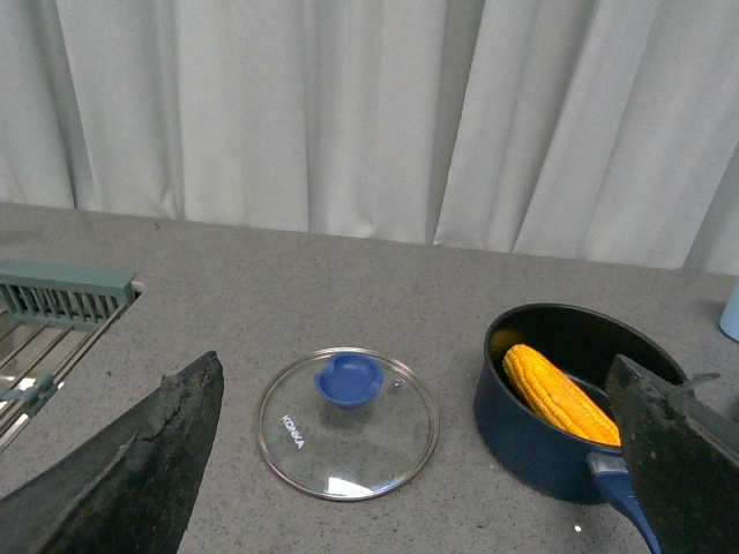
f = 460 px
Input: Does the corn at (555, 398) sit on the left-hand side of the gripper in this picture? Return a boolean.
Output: false
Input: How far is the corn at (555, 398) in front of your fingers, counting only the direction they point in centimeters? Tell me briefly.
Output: Around 20.5 cm to go.
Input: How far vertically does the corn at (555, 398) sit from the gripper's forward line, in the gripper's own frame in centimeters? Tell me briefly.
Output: Target offset 20.8 cm down.
